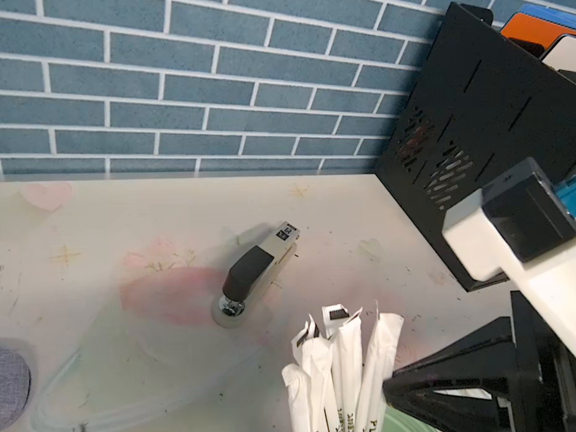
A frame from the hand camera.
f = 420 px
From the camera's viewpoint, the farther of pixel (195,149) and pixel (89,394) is pixel (195,149).
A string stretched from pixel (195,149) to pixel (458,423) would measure 470 mm.
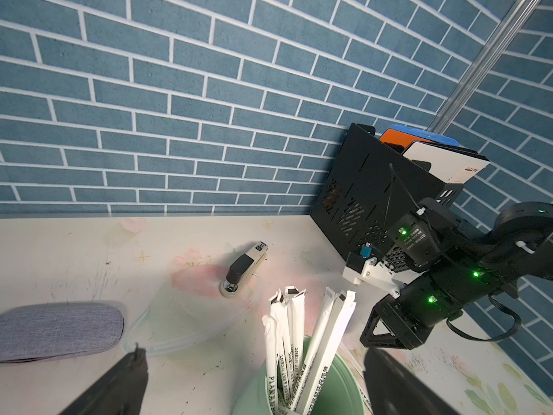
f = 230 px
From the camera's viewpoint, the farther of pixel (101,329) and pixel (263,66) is pixel (263,66).
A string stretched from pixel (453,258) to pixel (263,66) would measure 425 mm.
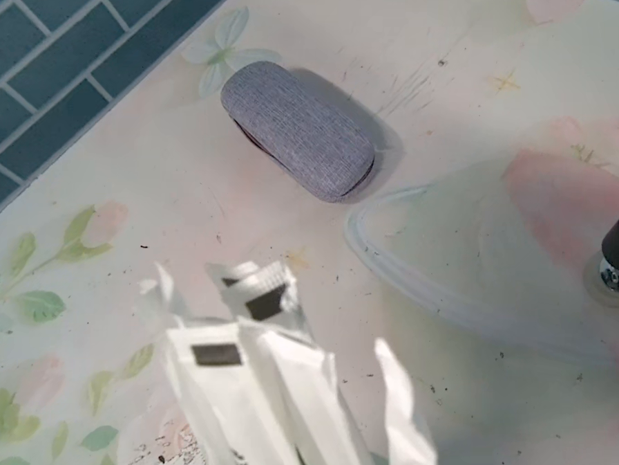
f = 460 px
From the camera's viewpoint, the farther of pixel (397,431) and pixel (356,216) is pixel (356,216).
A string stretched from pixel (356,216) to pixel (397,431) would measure 281 mm.
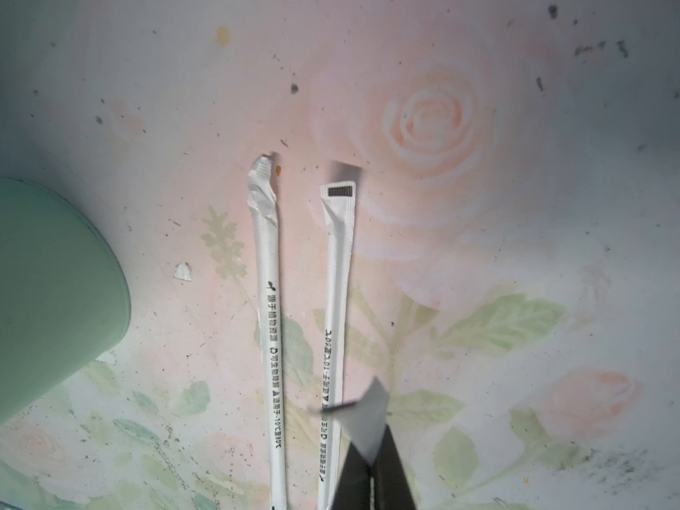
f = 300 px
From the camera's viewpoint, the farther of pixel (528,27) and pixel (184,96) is pixel (184,96).
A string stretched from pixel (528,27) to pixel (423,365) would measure 141 mm.
